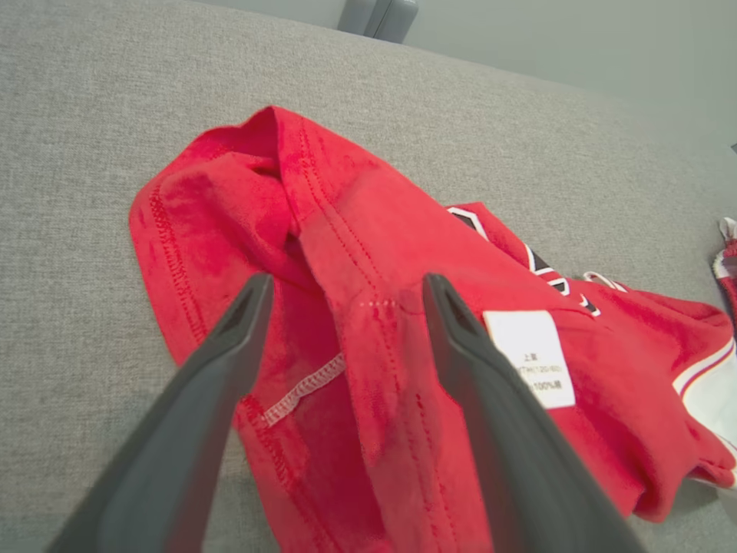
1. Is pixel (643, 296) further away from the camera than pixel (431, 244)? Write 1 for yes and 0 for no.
1
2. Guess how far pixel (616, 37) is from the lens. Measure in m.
Around 0.645 meters.
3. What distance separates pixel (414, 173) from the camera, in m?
Pixel (414, 173) sits about 0.235 meters away.
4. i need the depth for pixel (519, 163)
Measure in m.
It's roughly 0.280 meters from the lens.
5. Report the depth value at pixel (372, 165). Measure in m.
0.169 meters, roughly.
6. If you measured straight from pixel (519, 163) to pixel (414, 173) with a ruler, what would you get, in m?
That's roughly 0.094 meters.
